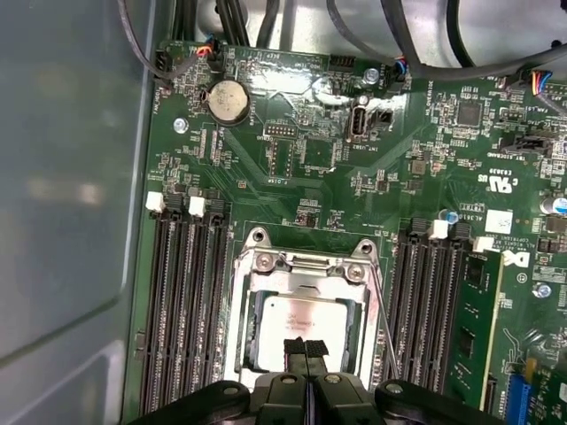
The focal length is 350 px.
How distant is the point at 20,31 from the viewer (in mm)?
98

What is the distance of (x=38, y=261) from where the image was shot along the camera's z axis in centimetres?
11.5

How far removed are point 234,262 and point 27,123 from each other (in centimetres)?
10.4

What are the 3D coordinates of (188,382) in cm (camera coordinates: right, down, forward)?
(-5.0, 8.8, 18.4)

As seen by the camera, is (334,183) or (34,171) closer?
(34,171)

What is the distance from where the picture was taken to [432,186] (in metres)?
0.179

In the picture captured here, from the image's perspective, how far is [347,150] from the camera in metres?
0.180

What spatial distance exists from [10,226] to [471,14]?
0.231 meters

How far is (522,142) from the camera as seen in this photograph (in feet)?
0.556

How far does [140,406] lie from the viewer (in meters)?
0.185

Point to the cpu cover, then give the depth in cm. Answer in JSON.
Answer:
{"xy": [306, 269], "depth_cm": 17.6}

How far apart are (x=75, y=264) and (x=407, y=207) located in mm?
153

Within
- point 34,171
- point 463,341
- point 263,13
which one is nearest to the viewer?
point 34,171

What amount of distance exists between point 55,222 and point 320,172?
118 mm

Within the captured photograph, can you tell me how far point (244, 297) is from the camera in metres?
0.181

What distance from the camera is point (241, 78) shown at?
180 millimetres

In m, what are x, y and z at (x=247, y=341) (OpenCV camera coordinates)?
(-0.019, 0.065, 0.182)

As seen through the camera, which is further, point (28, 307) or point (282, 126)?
point (282, 126)
